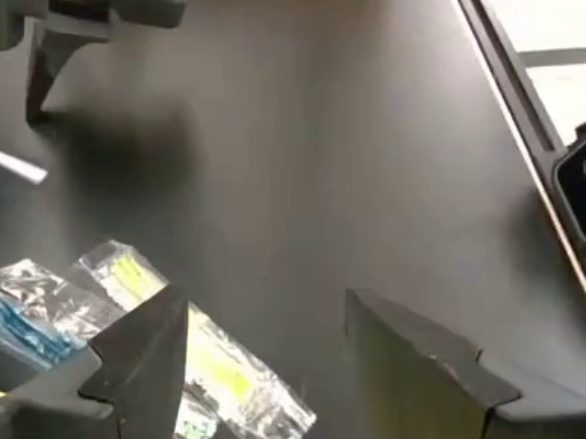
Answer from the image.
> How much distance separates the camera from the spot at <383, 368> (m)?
0.089 m from the camera.
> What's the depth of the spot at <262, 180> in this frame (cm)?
It's roughly 24.6 cm from the lens.
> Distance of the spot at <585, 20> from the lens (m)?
1.473 m or so.
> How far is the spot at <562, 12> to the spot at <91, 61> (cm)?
It's about 155.5 cm.
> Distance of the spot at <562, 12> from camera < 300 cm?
Yes
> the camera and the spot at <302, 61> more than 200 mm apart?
Yes
